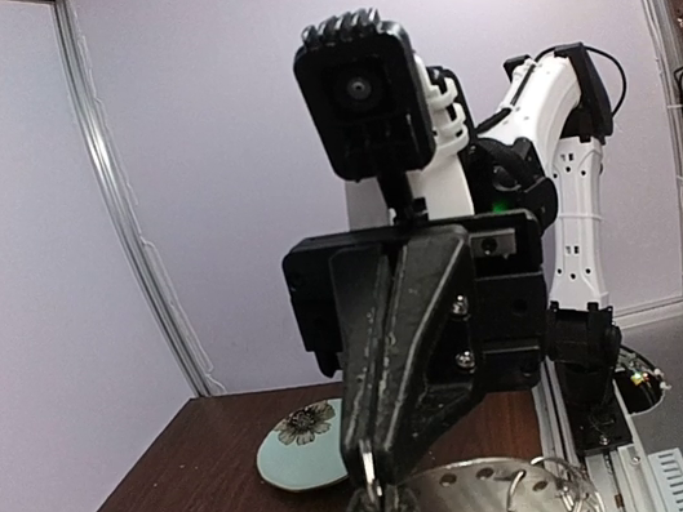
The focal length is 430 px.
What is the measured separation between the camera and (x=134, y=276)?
33.76 inches

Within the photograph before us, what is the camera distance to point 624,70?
0.516 metres

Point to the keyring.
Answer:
[513, 507]

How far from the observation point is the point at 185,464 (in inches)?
25.72

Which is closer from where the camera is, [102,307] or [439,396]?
[439,396]

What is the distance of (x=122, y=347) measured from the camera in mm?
771

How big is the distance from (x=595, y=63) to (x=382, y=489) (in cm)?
66.8

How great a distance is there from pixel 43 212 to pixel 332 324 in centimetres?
74.5

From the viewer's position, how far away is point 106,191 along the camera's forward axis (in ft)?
2.691

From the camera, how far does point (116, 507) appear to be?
0.579 metres

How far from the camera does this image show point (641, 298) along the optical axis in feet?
2.018

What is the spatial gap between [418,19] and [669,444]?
0.662 meters

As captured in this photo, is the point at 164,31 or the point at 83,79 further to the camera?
the point at 83,79

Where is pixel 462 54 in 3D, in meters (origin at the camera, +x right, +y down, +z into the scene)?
(0.175, -0.303, 0.585)

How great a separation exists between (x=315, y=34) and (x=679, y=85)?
2.090 ft

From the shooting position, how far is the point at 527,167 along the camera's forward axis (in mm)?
258

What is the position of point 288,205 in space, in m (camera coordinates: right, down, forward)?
(-0.092, -0.087, 0.747)

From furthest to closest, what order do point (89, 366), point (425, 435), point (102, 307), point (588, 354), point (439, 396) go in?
point (102, 307) → point (89, 366) → point (588, 354) → point (439, 396) → point (425, 435)
